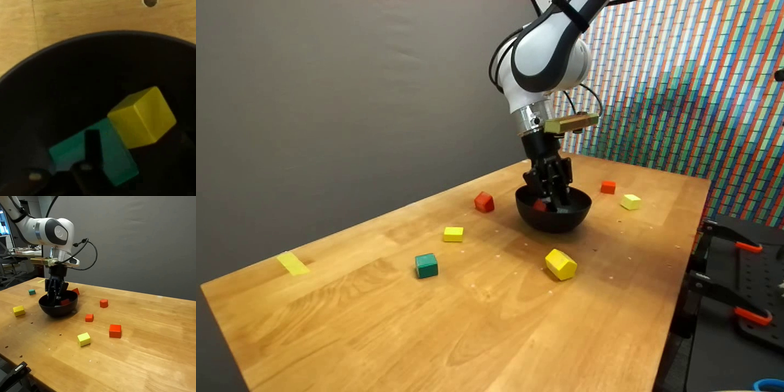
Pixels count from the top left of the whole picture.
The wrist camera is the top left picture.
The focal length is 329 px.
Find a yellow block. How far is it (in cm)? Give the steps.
Location: (142, 118)
Edges: (118, 133), (167, 103)
Apparent size = √((167 − 118)² + (133 − 103)²) = 57 px
Physical size ≈ 3.1 cm
Depth = focal length × physical size ÷ apparent size = 329 × 3.1 ÷ 57 = 17.9 cm
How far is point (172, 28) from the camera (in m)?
0.223
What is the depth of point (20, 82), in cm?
16.2
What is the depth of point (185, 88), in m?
0.178
